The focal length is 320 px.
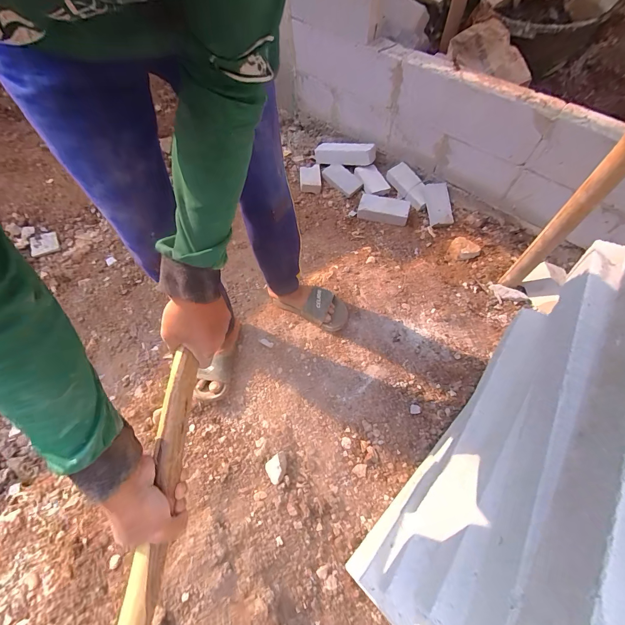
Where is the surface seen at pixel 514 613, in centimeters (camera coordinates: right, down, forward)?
(17.3, 25.7, 27.1)

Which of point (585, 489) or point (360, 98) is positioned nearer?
point (585, 489)

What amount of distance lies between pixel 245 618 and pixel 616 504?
0.610 meters

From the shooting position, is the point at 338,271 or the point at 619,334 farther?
the point at 338,271

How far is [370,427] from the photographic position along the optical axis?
0.835 metres

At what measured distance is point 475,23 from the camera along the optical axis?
1.377 m

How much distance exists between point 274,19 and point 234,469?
81.3cm

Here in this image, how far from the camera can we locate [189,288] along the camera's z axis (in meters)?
0.397

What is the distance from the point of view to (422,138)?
1426 mm

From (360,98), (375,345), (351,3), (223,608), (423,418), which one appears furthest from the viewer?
(360,98)

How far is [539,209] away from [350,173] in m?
0.849

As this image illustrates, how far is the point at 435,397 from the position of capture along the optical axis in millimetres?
875

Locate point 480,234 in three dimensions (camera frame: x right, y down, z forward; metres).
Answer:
(0.758, -0.350, 1.432)

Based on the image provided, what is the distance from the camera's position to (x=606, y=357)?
377 millimetres

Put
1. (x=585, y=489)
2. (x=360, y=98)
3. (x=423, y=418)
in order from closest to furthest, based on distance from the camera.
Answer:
1. (x=585, y=489)
2. (x=423, y=418)
3. (x=360, y=98)

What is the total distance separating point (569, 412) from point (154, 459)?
1.629 feet

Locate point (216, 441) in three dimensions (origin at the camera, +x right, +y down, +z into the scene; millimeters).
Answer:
(-246, 330, 812)

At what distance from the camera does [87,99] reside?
1.436 feet

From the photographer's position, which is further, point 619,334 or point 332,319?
point 332,319

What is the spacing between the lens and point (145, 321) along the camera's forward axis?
1.128 metres

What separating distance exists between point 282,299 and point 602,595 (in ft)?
2.862

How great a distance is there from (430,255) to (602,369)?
107.1 cm

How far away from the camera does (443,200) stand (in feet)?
4.841
